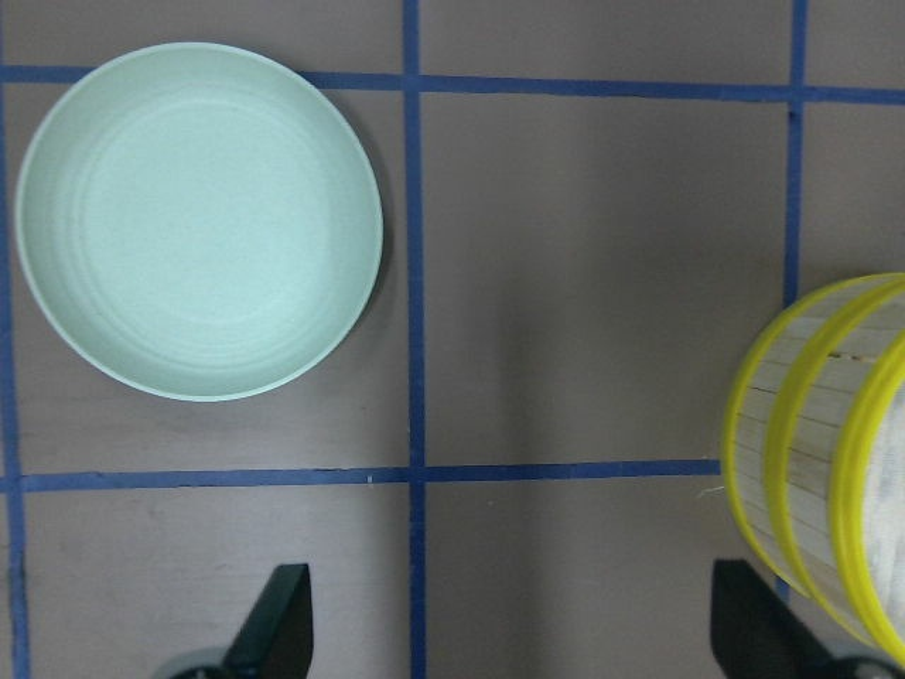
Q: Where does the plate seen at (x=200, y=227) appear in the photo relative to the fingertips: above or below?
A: The plate seen at (x=200, y=227) appears above the fingertips in the photo.
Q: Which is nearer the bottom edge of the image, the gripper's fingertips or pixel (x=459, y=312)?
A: The gripper's fingertips are nearer the bottom of the image than pixel (x=459, y=312).
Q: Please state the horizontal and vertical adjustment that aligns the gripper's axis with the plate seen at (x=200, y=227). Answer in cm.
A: The gripper should go 16.4 centimeters to the left and 10.1 centimeters up.
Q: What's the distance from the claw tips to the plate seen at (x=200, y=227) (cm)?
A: Close to 30.7 centimeters.
